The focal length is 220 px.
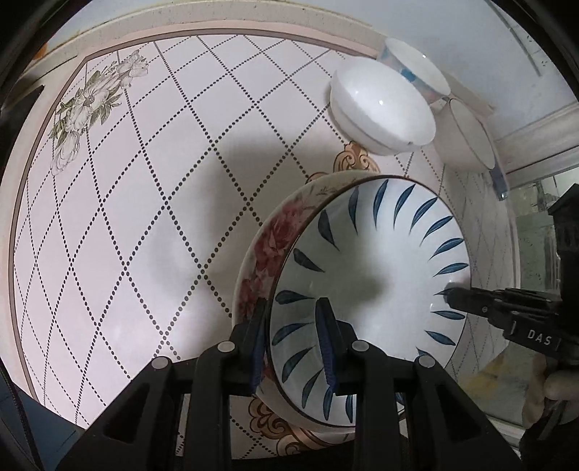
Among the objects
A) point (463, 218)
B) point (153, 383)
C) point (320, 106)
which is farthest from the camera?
point (463, 218)

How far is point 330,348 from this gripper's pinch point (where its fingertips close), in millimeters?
52

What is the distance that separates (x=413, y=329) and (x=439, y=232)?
84mm

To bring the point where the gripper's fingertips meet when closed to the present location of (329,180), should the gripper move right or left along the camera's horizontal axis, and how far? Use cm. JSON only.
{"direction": "right", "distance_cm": 2.4}

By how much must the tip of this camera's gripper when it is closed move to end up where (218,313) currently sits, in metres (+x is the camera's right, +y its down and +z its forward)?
(-0.052, 0.012, 0.018)

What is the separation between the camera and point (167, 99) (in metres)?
0.157

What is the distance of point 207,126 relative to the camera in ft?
0.536

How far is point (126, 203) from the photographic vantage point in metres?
0.140

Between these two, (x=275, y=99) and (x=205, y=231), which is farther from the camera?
(x=275, y=99)

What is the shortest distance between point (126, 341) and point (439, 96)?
423mm

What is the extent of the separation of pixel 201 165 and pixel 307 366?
6.51 inches

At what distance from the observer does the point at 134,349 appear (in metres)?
0.128

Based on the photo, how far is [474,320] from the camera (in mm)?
211

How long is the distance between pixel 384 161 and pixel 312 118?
0.084 meters

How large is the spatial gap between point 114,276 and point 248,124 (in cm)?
17.0

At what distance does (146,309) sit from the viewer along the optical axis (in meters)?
0.135

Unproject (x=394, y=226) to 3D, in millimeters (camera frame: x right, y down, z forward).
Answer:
(76, -16, 152)

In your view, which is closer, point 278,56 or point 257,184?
point 257,184

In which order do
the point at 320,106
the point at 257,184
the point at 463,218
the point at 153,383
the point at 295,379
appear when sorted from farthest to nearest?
1. the point at 463,218
2. the point at 320,106
3. the point at 257,184
4. the point at 295,379
5. the point at 153,383

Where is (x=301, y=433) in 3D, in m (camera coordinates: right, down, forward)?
(0.008, 0.166, 0.147)

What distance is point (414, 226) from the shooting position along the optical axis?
0.501 ft

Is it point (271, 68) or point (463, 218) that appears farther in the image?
point (463, 218)

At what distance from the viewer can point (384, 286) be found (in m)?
0.164

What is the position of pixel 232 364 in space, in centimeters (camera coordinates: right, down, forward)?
(-2.2, 4.2, 7.1)

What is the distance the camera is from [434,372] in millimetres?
57

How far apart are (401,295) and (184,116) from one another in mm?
247

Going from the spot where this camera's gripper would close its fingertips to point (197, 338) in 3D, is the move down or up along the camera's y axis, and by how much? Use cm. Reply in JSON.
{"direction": "down", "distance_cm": 3.1}
